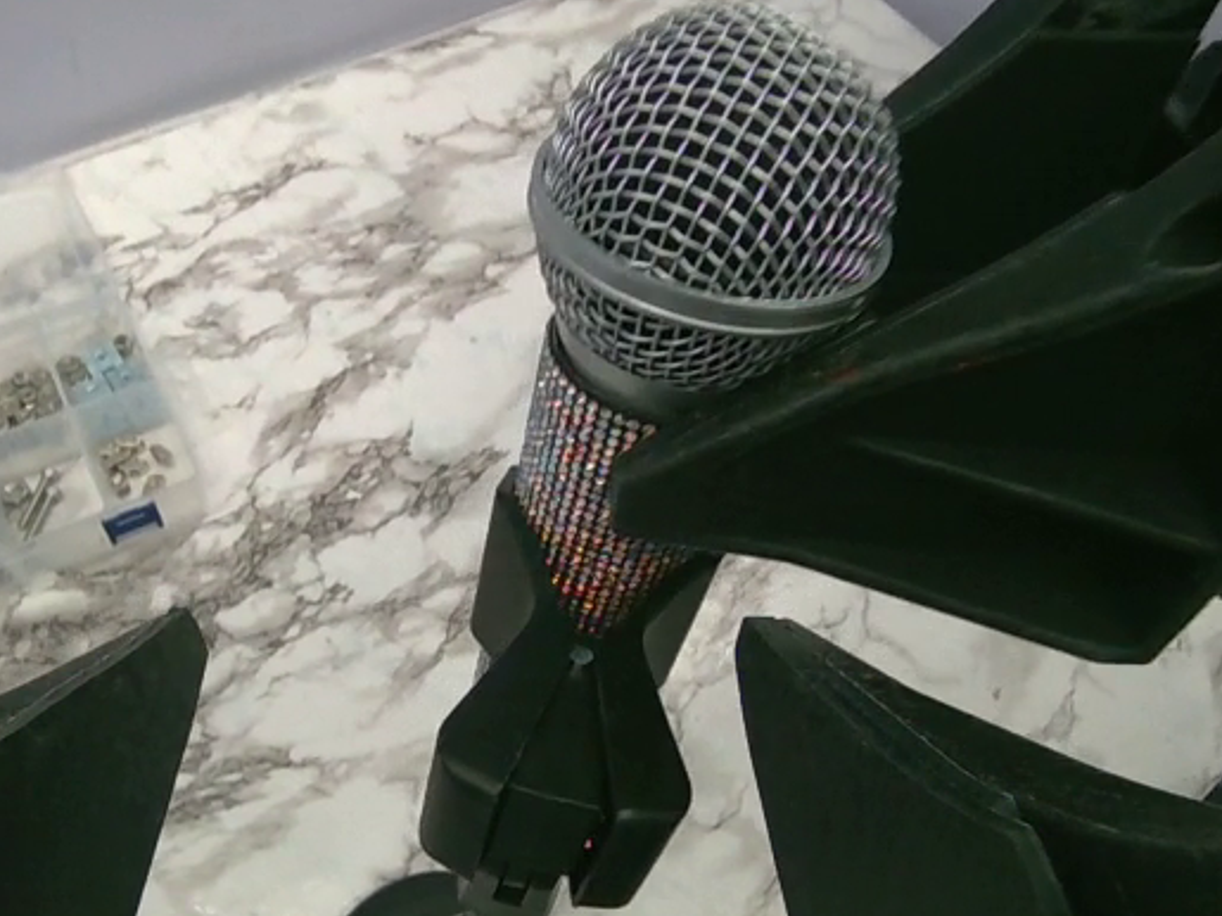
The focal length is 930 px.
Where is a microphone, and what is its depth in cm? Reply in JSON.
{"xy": [715, 172], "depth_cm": 11.0}
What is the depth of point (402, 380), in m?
0.550
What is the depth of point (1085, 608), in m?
0.135
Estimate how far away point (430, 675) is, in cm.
47.0
